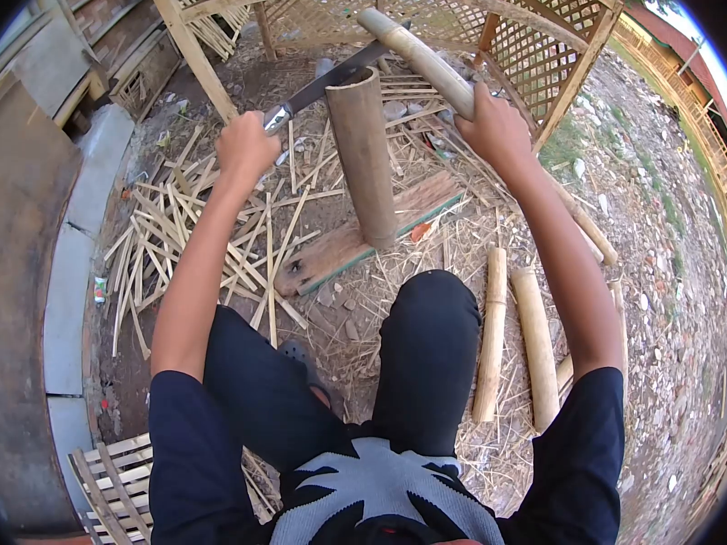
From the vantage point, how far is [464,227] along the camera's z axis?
913 mm

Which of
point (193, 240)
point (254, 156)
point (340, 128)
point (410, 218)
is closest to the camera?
point (193, 240)

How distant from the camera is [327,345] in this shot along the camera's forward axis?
2.557 ft

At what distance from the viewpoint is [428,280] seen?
349 millimetres

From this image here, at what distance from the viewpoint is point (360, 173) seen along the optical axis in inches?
20.71

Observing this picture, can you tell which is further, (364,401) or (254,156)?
(364,401)

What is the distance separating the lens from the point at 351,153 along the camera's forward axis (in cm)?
47.4

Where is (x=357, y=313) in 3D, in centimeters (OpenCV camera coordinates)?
(-1.8, 12.0, 80.9)

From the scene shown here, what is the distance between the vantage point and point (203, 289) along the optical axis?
0.28m

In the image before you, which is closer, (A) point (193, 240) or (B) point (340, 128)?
(A) point (193, 240)

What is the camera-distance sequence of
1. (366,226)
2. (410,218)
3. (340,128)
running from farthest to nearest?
(410,218) → (366,226) → (340,128)

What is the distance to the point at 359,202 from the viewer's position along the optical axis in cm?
62.5

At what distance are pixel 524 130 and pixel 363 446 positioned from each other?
0.52 metres

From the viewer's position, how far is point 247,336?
0.37 metres

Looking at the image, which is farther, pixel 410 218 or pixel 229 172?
pixel 410 218

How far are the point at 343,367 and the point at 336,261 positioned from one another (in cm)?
30.9

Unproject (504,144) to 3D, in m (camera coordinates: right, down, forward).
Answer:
(0.161, -0.146, 0.265)

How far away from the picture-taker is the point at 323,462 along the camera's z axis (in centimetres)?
39.3

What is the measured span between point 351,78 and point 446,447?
648 mm

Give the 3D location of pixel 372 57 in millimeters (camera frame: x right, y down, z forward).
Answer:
(19, -360, 365)

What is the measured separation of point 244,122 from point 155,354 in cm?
30.5

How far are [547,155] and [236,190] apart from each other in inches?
51.69

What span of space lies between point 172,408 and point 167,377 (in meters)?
0.04
